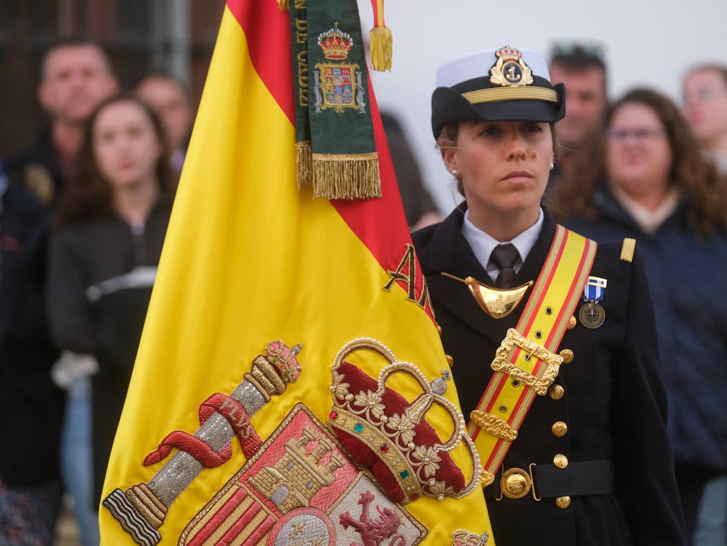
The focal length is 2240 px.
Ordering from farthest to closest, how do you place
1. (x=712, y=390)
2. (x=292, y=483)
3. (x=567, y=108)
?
(x=567, y=108), (x=712, y=390), (x=292, y=483)

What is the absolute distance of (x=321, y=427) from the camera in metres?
5.16

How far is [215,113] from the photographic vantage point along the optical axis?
5.31 meters

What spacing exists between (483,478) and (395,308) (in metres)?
0.46

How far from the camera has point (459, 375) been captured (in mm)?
5548

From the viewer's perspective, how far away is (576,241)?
5.73 m

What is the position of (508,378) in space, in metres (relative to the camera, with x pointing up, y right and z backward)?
(-0.25, 0.35, -5.40)

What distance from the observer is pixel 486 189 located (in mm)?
5517

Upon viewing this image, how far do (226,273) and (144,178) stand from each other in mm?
4477

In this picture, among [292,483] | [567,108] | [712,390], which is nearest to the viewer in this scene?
[292,483]

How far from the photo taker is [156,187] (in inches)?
385

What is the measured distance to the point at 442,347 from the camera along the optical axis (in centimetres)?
537

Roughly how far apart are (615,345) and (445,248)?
534mm

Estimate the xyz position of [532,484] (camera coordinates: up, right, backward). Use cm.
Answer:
(-51, 41, -540)

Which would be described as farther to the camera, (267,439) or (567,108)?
(567,108)

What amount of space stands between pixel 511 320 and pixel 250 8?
996 mm

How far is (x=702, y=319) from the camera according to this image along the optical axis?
846 cm

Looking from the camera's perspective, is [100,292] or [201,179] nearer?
[201,179]

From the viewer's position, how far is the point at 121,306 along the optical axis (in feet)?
28.8

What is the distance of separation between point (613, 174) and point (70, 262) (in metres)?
2.28

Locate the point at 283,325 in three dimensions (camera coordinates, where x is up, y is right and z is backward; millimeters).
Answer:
(-123, -188, -5284)

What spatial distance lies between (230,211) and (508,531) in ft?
3.37

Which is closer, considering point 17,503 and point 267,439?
point 267,439
